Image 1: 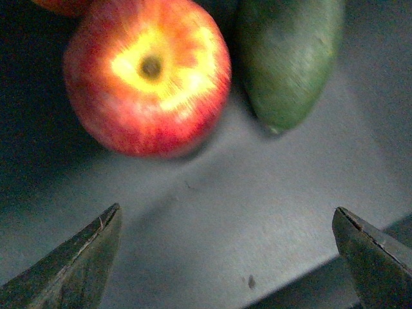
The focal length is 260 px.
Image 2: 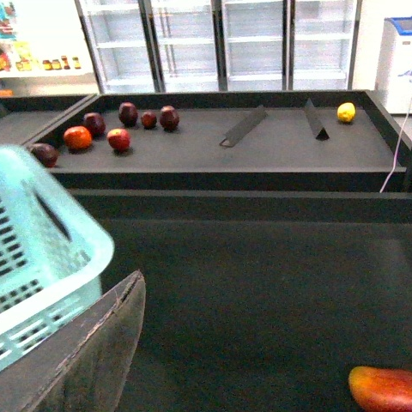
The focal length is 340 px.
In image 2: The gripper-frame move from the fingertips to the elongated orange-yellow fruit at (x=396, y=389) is 0.169 m to the right, 0.341 m down and 0.182 m forward.
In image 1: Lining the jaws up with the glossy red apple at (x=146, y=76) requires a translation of 0.031 m to the left and 0.047 m up.
